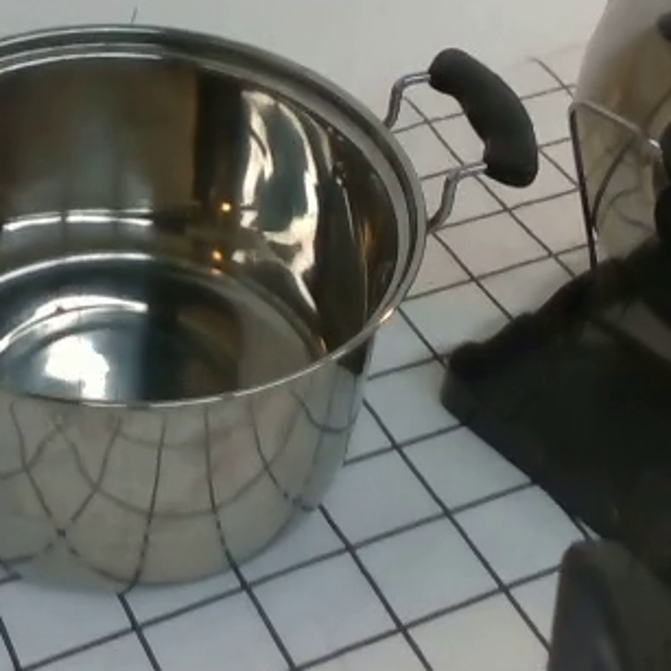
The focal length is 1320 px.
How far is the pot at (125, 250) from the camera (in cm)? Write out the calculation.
True size ≈ 25.5 cm
Edges: (85, 582), (128, 26)
Apparent size = √((128 - 85)² + (582 - 26)²) = 558 px
Distance = focal length · true size / apparent size = 1320 · 25.5 / 558 = 60.3 cm
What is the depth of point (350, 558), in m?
0.554
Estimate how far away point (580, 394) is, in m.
0.621
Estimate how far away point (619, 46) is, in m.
0.571
